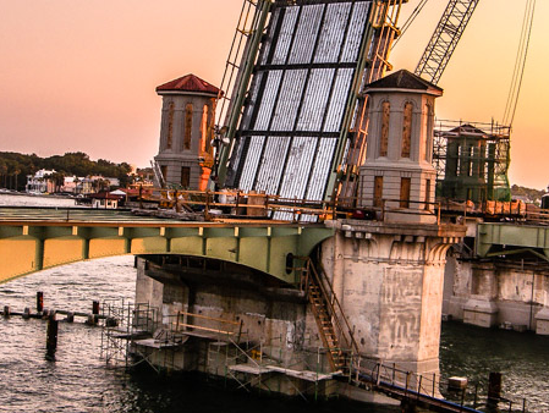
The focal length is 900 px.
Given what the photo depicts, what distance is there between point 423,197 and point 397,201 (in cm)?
132

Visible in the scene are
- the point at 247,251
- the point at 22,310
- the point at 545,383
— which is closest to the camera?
the point at 247,251

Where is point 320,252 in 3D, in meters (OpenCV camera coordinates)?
(2.04, 2.00, 39.50)

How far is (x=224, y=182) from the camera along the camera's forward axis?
161 feet

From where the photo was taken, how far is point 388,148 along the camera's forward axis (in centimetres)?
3856

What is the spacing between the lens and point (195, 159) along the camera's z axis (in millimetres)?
48478

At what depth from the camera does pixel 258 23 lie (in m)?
50.7

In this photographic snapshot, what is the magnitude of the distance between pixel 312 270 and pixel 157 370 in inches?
369

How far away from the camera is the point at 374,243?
37.7 metres

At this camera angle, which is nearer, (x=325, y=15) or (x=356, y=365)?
(x=356, y=365)

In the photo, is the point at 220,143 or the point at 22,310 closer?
the point at 220,143

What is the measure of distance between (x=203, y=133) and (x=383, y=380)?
59.6ft

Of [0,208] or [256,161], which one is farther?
[256,161]

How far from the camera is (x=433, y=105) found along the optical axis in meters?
39.3

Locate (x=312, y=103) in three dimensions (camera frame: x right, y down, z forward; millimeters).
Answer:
(2008, -5471, 47344)

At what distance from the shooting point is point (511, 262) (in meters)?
66.8

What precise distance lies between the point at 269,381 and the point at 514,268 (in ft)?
107

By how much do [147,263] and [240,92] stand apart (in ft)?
38.4

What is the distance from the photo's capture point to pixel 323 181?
45.3 meters

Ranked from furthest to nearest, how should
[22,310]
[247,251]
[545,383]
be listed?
[22,310] → [545,383] → [247,251]

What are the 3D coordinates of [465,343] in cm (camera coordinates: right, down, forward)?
(1238, 891, 5840)

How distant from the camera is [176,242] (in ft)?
112

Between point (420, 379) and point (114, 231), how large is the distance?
519 inches
